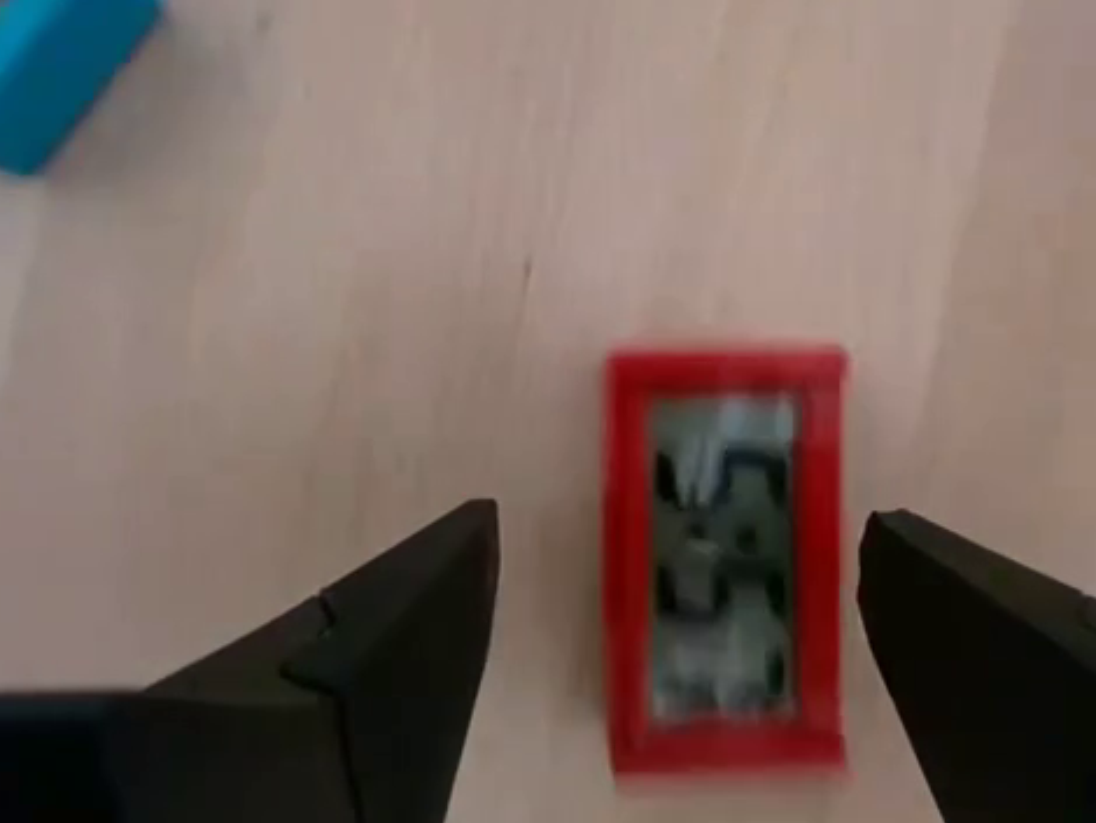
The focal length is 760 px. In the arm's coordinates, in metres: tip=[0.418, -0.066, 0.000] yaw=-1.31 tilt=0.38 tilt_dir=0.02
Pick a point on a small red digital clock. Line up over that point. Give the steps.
Small red digital clock: pixel (726, 549)
Spot straight below the gripper: (685, 531)
Error right in the picture ≈ 0.006 m
Error up in the picture ≈ -0.003 m
Picture right, in the arm's axes = (cos(yaw), sin(yaw)) = (cos(-1.31), sin(-1.31)) = (0.258, -0.966)
Picture up, in the arm's axes = (-sin(yaw), cos(yaw)) = (0.966, 0.258)
Move = error right × picture right + error up × picture up = 0.006 × (0.258, -0.966) + (-0.003) × (0.966, 0.258) = (-0.001, -0.007) m
New position = tip + move = (0.418, -0.066) + (-0.001, -0.007) = (0.417, -0.073) m
Distance to move = √((-0.001)² + (-0.007)²) = 0.007 m
Lined up to begin with (within 0.02 m)? 0.007 < 0.02, so yes
